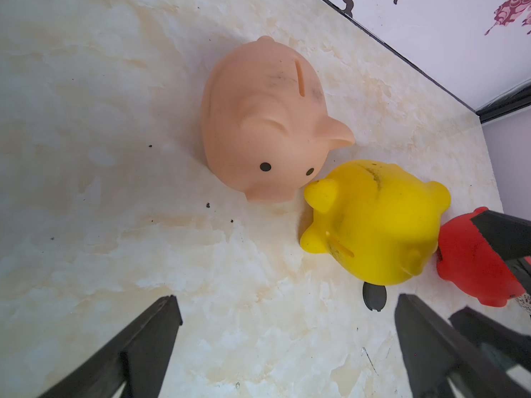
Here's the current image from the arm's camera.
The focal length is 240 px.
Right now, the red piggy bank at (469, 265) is 0.349m from the gripper tips.
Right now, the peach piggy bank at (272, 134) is 0.091m from the gripper tips.
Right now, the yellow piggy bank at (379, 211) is 0.118m from the gripper tips.
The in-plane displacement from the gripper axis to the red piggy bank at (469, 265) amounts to 0.253m to the right and 0.162m down.
